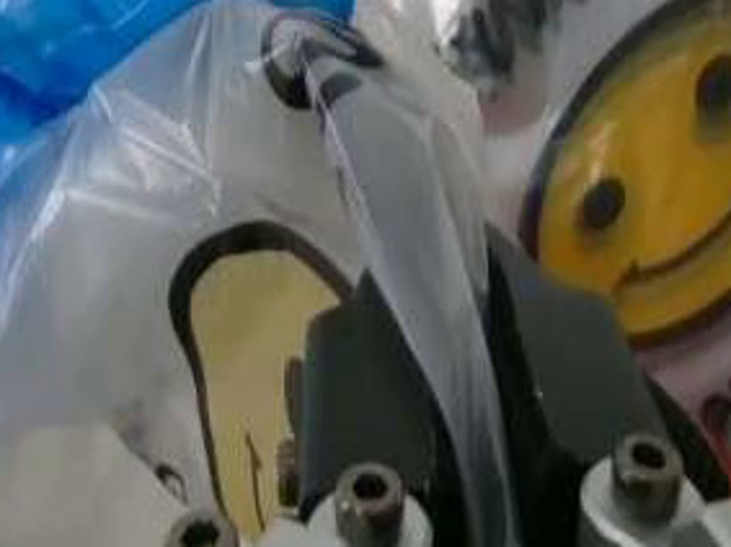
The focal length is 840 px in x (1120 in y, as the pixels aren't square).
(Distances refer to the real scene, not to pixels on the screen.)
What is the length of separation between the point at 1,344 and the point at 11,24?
5.4 cm

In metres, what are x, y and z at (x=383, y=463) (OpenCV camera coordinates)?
(0.002, 0.016, 0.095)

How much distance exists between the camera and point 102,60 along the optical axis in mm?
173

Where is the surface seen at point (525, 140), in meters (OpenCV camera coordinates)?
(0.065, -0.040, 0.343)

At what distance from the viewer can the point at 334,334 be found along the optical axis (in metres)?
0.11

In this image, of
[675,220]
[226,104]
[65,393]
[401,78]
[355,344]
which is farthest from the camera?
[675,220]

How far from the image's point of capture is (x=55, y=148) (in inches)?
6.99

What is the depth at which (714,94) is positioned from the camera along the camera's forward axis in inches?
12.42

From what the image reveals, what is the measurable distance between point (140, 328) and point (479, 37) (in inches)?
7.94

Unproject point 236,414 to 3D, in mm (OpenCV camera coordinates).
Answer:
(-27, 22, 173)

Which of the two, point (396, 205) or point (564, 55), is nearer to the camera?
point (396, 205)

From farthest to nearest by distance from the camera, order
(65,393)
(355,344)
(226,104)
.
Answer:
1. (65,393)
2. (226,104)
3. (355,344)

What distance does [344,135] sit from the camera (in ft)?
0.41

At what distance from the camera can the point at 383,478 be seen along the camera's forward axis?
0.09 meters

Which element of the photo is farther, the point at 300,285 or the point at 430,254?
the point at 300,285

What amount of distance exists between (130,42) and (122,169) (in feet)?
0.07

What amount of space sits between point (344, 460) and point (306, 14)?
7.4cm

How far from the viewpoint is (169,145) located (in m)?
0.16

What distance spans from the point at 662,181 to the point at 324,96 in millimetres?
233

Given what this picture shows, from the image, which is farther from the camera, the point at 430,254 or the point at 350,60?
the point at 350,60

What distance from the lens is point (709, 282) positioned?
330 mm

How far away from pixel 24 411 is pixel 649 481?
152 mm

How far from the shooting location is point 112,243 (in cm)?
17.4
